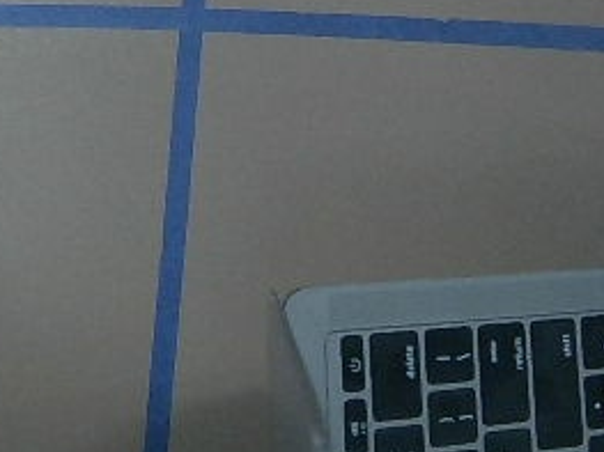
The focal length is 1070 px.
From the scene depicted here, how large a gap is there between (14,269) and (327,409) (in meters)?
0.175

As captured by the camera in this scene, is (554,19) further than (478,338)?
Yes

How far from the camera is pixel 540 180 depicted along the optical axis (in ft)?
1.397

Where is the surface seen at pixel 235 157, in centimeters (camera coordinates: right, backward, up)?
(-2.7, -43.7, 2.8)

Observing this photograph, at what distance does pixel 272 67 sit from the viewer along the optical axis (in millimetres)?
439

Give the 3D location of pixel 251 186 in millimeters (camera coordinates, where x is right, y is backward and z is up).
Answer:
(-21, -435, 16)

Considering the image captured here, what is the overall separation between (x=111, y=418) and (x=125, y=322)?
4.0 cm

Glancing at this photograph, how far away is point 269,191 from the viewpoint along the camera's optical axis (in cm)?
43.4

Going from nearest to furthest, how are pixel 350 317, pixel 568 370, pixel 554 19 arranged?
pixel 350 317 < pixel 568 370 < pixel 554 19

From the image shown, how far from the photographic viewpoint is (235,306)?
16.99 inches

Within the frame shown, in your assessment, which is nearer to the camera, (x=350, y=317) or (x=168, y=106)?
(x=350, y=317)

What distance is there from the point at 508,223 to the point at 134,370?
16.1 cm

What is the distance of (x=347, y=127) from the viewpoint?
0.434 meters

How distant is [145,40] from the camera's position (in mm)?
445

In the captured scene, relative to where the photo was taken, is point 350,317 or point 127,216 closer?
point 350,317

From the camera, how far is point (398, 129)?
0.432 m

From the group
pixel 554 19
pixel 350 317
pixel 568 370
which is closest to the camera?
pixel 350 317

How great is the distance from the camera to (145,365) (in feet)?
1.424

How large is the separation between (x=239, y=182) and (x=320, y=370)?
0.409 feet

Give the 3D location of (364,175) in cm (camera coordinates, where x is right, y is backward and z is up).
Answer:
(2.5, -43.1, 2.0)

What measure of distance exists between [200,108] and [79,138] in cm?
5.4

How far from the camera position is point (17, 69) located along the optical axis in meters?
0.449
